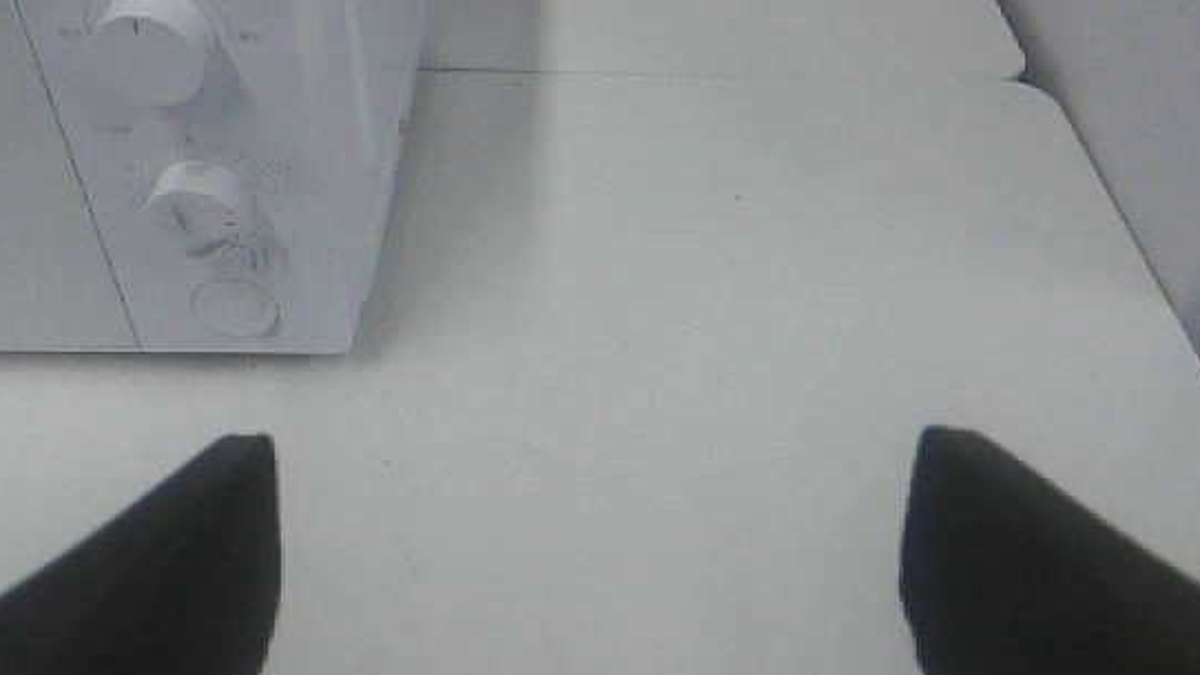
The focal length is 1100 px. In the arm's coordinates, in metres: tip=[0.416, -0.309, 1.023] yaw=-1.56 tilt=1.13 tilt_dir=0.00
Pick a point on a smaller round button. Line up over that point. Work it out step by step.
Smaller round button: at (235, 308)
Going straight down, the gripper lands: below the image
Error right in the image ~ -0.135 m
Error up in the image ~ 0.241 m
Image right, in the arm's axes = (cos(yaw), sin(yaw)) = (cos(-1.56), sin(-1.56)) = (0.011, -1.000)
Image up, in the arm's axes = (-sin(yaw), cos(yaw)) = (1.000, 0.011)
Move = error right * image right + error up * image up = -0.135 * (0.011, -1.000) + 0.241 * (1.000, 0.011) = (0.240, 0.138) m
New position = tip + move = (0.416, -0.309) + (0.240, 0.138) = (0.656, -0.171) m
Distance to move = sqrt(0.240**2 + 0.138**2) = 0.277 m
Lined up already (within 0.02 m)? 0.277 >= 0.02, so no
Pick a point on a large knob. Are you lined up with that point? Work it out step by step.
Large knob: at (153, 43)
Going straight down, the gripper lands: below the image
Error right in the image ~ -0.135 m
Error up in the image ~ 0.234 m
Image right, in the arm's axes = (cos(yaw), sin(yaw)) = (cos(-1.56), sin(-1.56)) = (0.011, -1.000)
Image up, in the arm's axes = (-sin(yaw), cos(yaw)) = (1.000, 0.011)
Move = error right * image right + error up * image up = -0.135 * (0.011, -1.000) + 0.234 * (1.000, 0.011) = (0.233, 0.138) m
New position = tip + move = (0.416, -0.309) + (0.233, 0.138) = (0.649, -0.171) m
Distance to move = sqrt(0.233**2 + 0.138**2) = 0.271 m
Lined up (within 0.02 m)? 0.271 >= 0.02, so no
